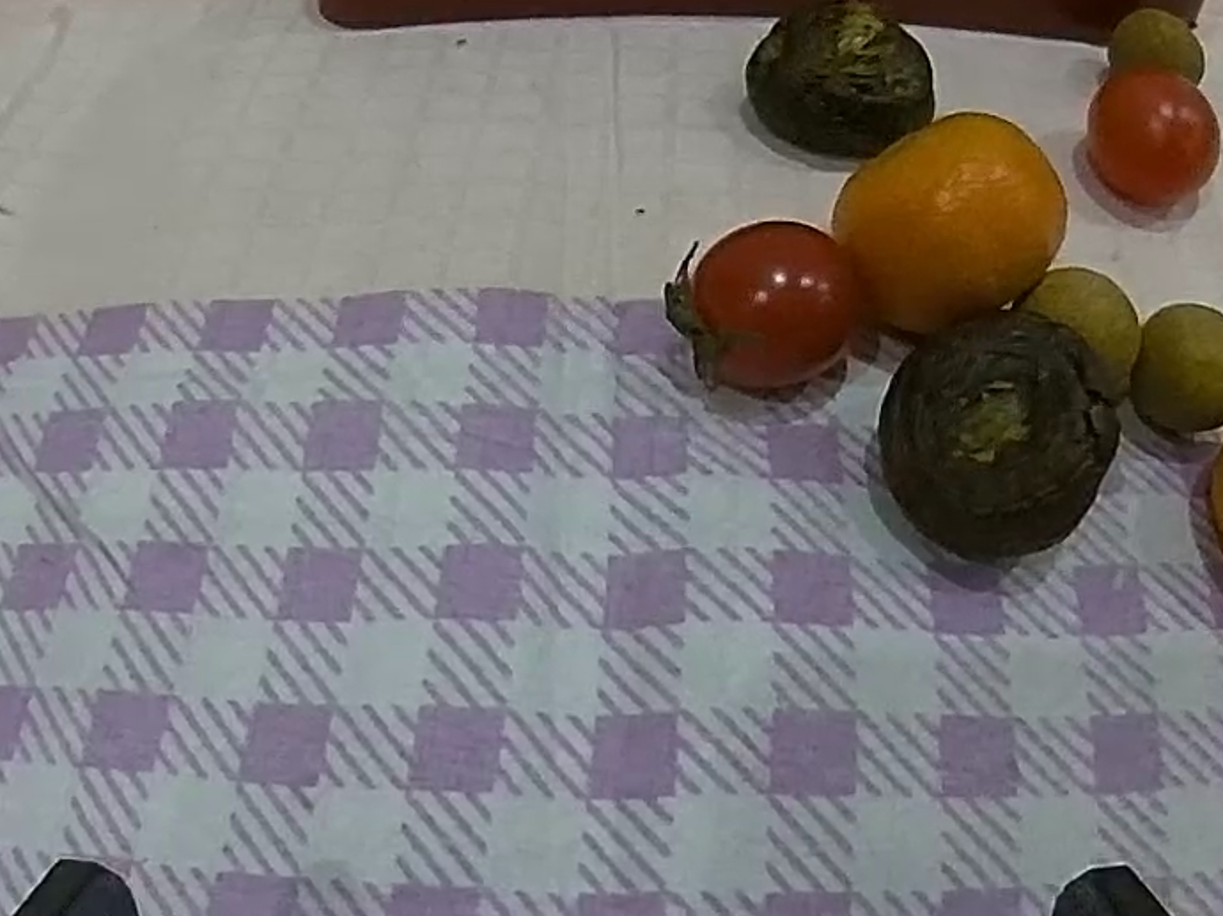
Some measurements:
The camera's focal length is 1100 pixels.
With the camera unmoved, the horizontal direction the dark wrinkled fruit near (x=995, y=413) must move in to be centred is left.
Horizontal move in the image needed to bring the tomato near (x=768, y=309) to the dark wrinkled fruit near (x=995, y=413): right.
